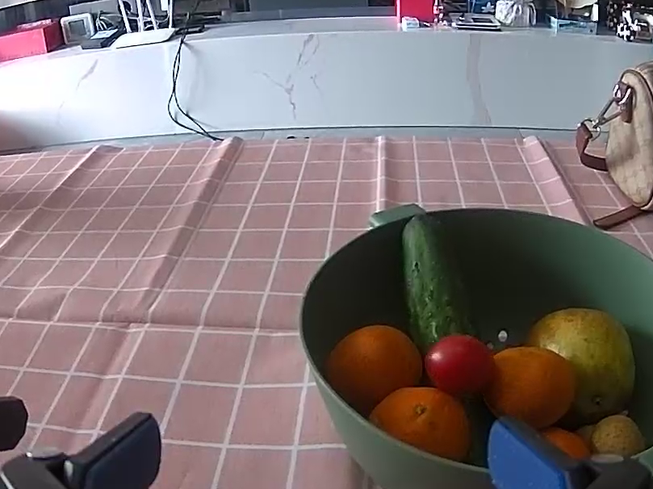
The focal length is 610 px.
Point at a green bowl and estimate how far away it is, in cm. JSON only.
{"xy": [393, 478], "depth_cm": 23.0}
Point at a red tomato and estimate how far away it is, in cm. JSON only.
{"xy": [459, 365], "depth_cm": 25.0}
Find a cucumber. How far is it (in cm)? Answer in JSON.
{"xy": [431, 285], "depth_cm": 30.3}
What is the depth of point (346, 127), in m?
1.798
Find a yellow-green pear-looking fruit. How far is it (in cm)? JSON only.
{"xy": [591, 353], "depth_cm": 26.8}
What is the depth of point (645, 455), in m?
0.188
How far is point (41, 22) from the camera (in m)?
1.874
